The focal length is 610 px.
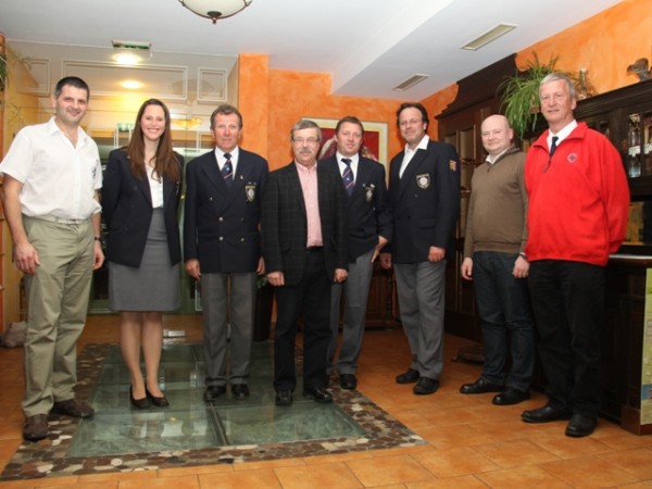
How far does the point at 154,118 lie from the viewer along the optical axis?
114 inches

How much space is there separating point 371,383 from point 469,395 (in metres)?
0.58

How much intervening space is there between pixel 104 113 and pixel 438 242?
3866 mm

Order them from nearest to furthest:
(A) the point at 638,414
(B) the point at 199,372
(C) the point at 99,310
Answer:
(A) the point at 638,414 < (B) the point at 199,372 < (C) the point at 99,310

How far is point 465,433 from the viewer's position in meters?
2.74

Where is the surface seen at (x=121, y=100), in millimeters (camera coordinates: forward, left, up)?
(5801, 1941, 1364)

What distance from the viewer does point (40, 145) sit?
8.66 ft

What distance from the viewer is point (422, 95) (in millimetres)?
6383

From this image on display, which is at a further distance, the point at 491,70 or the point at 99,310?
the point at 99,310

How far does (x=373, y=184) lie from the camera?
353 centimetres

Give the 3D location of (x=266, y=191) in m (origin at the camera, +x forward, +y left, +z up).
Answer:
(3.04, 0.29, 0.26)

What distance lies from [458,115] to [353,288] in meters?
2.81

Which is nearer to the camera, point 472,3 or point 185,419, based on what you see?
point 185,419

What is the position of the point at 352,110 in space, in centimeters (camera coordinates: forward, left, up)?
(638, -28, 140)

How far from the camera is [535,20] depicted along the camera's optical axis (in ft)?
13.6

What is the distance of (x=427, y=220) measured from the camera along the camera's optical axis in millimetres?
3406

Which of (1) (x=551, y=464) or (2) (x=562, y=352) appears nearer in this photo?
(1) (x=551, y=464)

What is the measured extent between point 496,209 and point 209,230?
1495 mm

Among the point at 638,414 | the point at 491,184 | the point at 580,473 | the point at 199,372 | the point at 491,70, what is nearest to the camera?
the point at 580,473

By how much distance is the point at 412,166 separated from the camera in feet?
11.4

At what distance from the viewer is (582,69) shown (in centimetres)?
427

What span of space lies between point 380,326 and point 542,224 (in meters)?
3.20

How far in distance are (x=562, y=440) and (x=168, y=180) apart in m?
2.14
